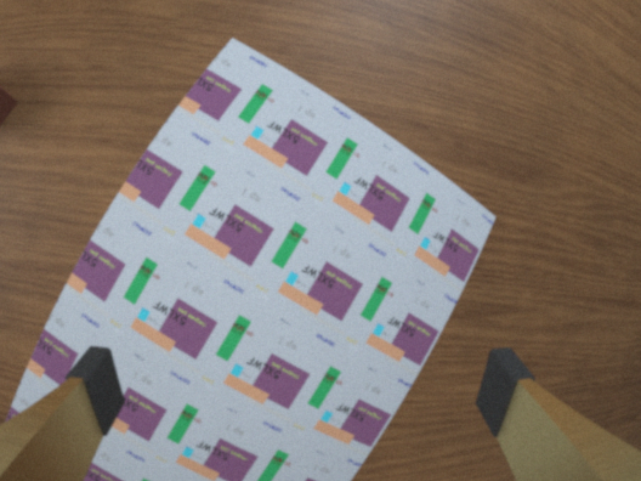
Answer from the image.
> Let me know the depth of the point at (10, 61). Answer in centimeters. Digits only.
18.3
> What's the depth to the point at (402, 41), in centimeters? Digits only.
24.5
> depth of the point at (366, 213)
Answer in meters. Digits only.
0.230
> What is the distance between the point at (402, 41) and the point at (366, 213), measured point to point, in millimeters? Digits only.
127
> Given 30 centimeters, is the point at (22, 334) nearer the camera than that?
Yes
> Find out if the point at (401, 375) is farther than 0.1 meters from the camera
Yes
